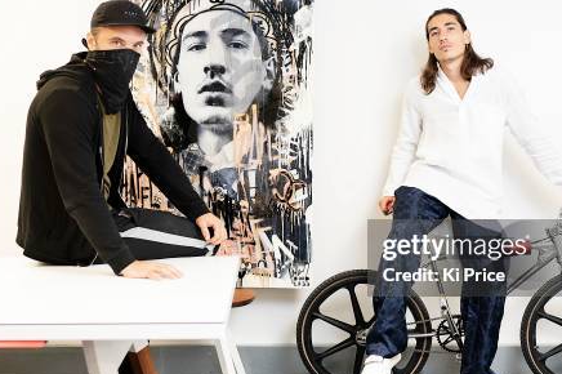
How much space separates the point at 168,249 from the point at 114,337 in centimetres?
78

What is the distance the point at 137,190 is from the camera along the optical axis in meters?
3.58

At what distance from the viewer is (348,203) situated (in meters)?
3.69

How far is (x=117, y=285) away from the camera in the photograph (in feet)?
7.78

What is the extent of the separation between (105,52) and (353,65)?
1.21m

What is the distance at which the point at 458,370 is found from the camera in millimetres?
3704

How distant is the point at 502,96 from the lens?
343 cm

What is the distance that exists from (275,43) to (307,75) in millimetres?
183

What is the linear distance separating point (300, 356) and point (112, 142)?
125cm

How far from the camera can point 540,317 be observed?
11.6 ft

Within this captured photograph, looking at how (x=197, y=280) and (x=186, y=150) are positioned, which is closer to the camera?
(x=197, y=280)

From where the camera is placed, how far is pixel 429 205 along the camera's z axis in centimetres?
342

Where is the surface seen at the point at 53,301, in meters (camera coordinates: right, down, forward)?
(-0.57, 0.29, 2.23)

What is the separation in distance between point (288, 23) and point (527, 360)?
1.65 m

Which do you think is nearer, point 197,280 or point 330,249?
point 197,280

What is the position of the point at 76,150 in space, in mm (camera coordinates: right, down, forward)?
(-585, -105, 2535)

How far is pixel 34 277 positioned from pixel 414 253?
4.79 ft

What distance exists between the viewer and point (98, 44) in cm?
282

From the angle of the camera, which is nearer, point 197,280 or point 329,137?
point 197,280

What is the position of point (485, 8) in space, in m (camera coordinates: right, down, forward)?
(0.83, -0.73, 3.57)

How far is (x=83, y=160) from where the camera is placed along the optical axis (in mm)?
2525
